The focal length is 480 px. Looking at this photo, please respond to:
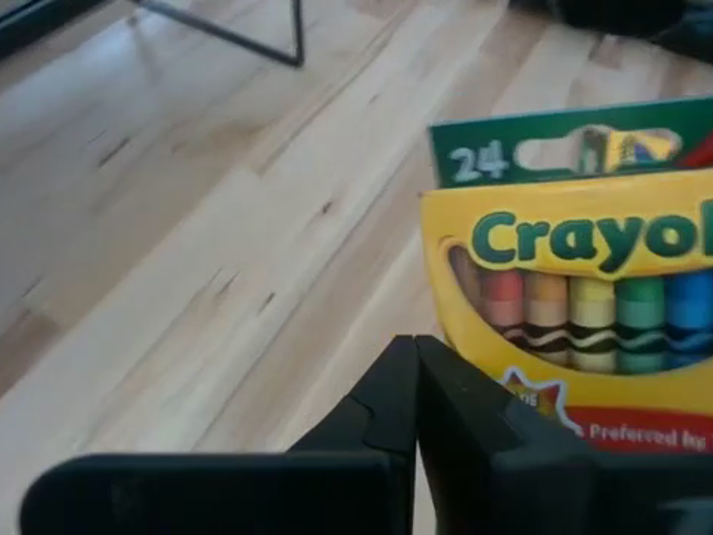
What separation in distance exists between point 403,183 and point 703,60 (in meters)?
0.342

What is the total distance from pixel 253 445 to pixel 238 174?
0.611 feet

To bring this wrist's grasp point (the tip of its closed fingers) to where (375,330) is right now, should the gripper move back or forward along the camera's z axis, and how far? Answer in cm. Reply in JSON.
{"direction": "forward", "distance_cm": 17.0}

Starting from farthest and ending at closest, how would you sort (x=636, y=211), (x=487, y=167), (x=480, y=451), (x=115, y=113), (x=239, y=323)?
(x=115, y=113) → (x=239, y=323) → (x=487, y=167) → (x=636, y=211) → (x=480, y=451)

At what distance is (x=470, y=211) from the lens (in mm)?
100

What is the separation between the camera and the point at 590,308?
3.66 inches

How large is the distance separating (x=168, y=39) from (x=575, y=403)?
1.482 feet

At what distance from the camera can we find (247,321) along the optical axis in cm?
27.8

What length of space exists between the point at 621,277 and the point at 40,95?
43.0cm

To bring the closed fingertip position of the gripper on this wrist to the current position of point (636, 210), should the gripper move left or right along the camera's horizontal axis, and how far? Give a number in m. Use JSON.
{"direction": "right", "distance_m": 0.038}

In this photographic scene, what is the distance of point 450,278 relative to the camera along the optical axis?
0.102 meters

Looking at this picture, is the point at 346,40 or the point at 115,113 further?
the point at 346,40

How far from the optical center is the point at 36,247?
0.981 feet

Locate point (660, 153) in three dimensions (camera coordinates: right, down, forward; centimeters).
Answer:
(6.0, -2.3, 9.2)

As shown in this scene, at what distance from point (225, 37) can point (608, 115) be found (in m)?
0.413

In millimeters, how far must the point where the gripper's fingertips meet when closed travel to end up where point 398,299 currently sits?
183

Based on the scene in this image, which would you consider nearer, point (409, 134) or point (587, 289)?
point (587, 289)

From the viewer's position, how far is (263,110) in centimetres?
38.0

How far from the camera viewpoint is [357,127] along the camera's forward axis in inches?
14.81

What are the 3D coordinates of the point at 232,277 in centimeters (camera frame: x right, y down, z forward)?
(-7.5, 0.6, 29.4)

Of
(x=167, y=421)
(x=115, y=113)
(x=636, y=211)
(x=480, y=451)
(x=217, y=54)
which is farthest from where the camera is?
(x=217, y=54)

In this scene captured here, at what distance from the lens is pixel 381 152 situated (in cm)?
36.2

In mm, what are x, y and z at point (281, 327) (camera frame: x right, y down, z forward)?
(-43, 34, 277)

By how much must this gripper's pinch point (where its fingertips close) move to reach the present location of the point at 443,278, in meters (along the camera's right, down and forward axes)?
(0.004, -0.018, -0.006)

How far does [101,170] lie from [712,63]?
53.7 centimetres

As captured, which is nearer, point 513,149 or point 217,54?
point 513,149

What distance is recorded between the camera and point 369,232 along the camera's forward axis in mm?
318
